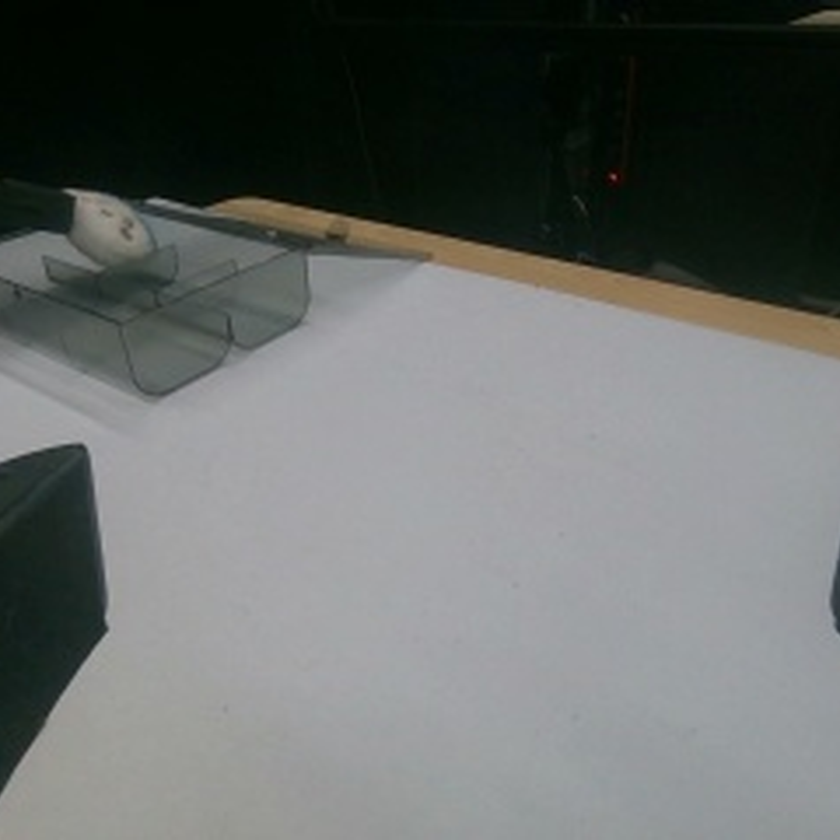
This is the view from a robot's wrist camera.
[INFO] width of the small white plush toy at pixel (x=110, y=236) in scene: 4.3 centimeters
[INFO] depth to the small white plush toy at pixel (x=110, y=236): 46.2 centimeters
